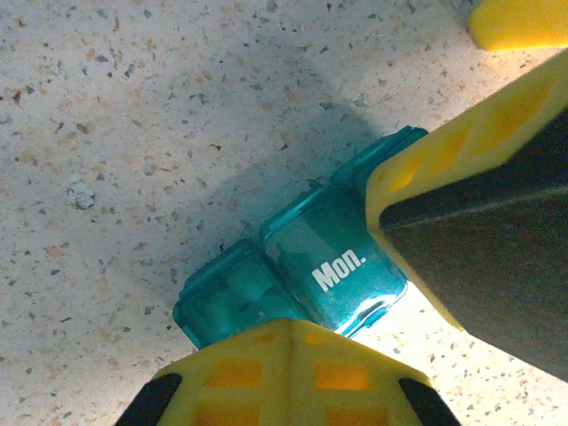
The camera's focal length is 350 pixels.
The distance from the camera to the spot at column 67, row 319 is 0.11 metres.
Comparing how far the spot at column 363, row 254 and the spot at column 437, row 69 are from the camera, the nearer is the spot at column 363, row 254.
In camera coordinates, the spot at column 224, row 274 has a depth of 0.09 metres.
The depth at the spot at column 126, row 156 is 0.10 metres.
Measured from the camera, the spot at column 121, row 190 is 0.11 metres away.
From the look of it, the spot at column 72, row 183 is 0.10 metres from the camera.
Going straight from the spot at column 72, row 183 to the spot at column 126, row 156 covers 0.02 metres.
